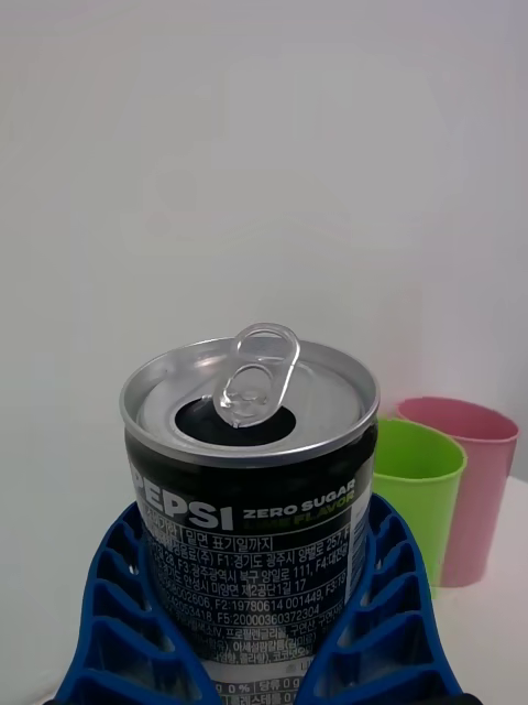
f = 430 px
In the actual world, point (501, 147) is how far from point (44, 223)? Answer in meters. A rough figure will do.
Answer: I get 0.70 m.
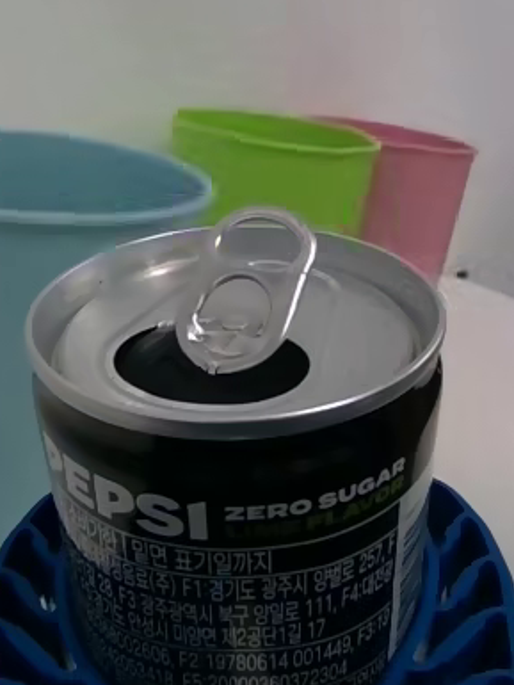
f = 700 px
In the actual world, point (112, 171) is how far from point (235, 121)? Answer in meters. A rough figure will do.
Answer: I get 0.25 m.
